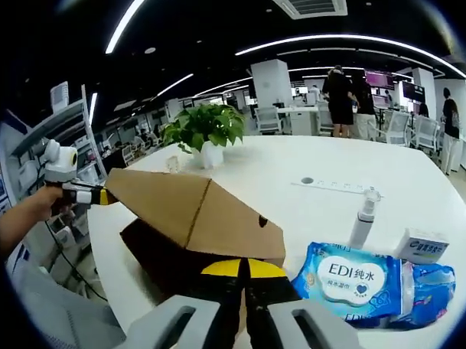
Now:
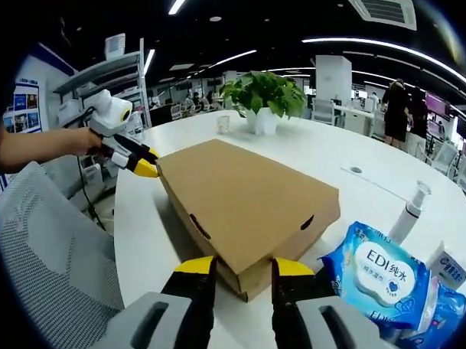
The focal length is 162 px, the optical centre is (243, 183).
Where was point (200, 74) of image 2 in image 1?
[144, 109]
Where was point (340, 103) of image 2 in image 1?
[282, 105]
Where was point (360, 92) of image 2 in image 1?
[301, 89]
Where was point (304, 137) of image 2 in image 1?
[253, 158]
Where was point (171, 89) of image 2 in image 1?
[119, 130]
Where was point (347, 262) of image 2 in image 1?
[310, 282]
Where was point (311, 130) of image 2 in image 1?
[258, 147]
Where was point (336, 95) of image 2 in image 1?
[277, 98]
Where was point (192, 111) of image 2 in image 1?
[142, 148]
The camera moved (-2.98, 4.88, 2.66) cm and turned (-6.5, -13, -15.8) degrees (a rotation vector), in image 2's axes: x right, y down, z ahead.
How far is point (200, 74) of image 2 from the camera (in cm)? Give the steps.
In image 1: (144, 109)
Lens distortion: too large to triangulate
Depth by eye: about 528.5 cm
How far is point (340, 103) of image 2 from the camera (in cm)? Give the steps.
In image 1: (282, 105)
Lens distortion: too large to triangulate
Depth by eye: about 403.3 cm
